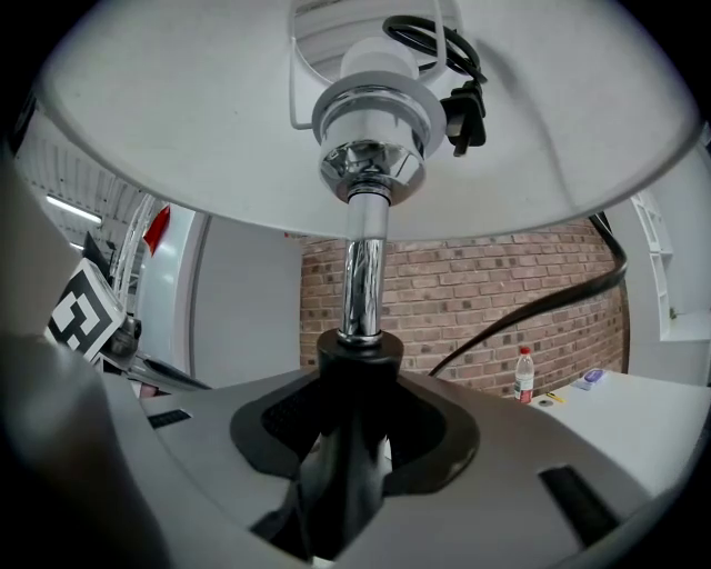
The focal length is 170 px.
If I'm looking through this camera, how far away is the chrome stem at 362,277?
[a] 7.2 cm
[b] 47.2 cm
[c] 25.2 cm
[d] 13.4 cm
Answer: [a] 7.2 cm
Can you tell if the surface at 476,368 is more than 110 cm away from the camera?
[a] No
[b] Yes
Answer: [a] No
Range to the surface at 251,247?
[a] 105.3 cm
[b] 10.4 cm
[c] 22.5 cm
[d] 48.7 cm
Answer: [d] 48.7 cm
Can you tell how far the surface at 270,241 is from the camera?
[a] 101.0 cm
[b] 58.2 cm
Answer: [b] 58.2 cm
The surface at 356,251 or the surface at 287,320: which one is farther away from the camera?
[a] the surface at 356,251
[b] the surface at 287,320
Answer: [b] the surface at 287,320
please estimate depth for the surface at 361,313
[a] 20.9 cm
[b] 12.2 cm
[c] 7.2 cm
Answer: [c] 7.2 cm
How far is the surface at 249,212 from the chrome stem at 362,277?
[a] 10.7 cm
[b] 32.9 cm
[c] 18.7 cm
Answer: [a] 10.7 cm
